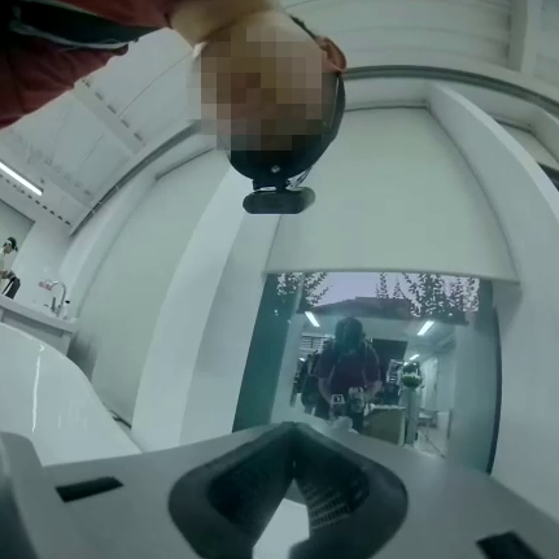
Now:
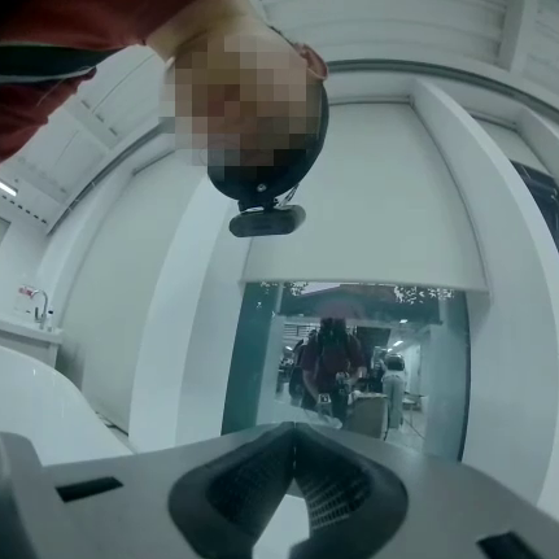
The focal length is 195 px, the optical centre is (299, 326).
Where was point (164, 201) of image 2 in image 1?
[184, 203]
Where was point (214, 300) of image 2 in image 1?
[233, 289]
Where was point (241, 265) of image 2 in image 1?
[262, 258]
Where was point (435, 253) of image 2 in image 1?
[461, 245]
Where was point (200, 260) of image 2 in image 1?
[220, 247]
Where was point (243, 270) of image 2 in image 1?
[263, 263]
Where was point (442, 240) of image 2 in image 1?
[467, 233]
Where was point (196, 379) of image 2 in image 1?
[208, 370]
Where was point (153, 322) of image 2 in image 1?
[167, 309]
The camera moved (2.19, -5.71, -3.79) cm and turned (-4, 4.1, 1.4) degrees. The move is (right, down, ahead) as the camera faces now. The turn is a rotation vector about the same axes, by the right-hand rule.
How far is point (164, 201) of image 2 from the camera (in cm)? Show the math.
Match in image 1: (184, 203)
Lens distortion: too large to triangulate
Depth by eye ≈ 94.7 cm
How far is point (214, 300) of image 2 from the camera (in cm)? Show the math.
Match in image 1: (233, 289)
Lens distortion: small
With the camera's turn undone = (233, 289) rotated by (4, -4.1, -1.4) degrees = (215, 275)
Shift in y = 275 − 300 = -25 px
Pixels from centre = 275 − 326 = -51 px
Depth = (focal length × move down − pixels from centre × move ahead) ÷ shift = (195 × (-5.71) − (-51) × (-3.79)) ÷ (-25) = (-1113.45 − 193.29) ÷ (-25) = -1306.74 ÷ (-25) = 52.3 cm
